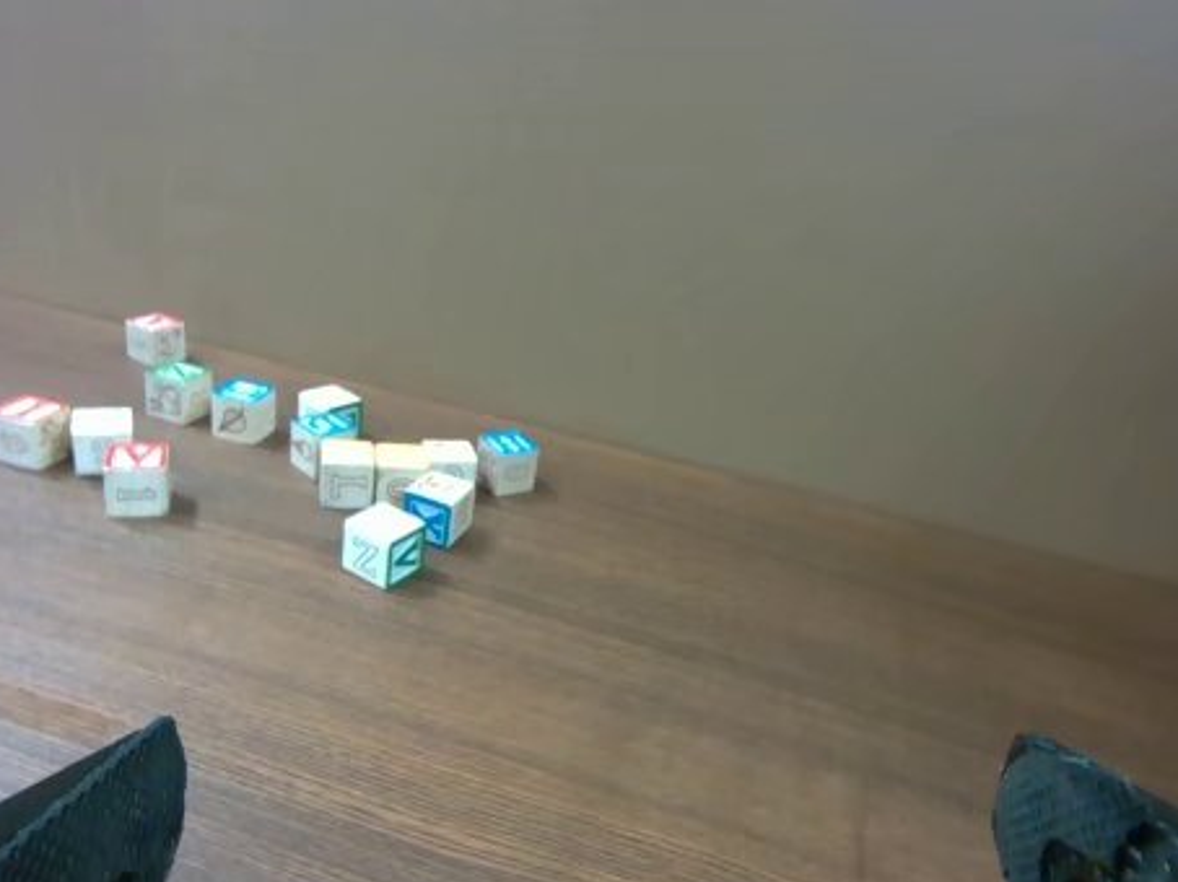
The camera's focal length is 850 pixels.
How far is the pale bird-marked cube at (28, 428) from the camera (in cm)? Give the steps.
Real span ≈ 4.2 cm
Endpoints: (28, 395), (28, 468)
Apparent span = 468 - 395 = 73 px
Distance from the camera = focal length * real span / apparent span = 850 * 4.2 / 73 = 48.9 cm
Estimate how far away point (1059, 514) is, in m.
0.60
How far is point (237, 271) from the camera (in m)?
0.66
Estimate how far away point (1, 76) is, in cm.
63.5
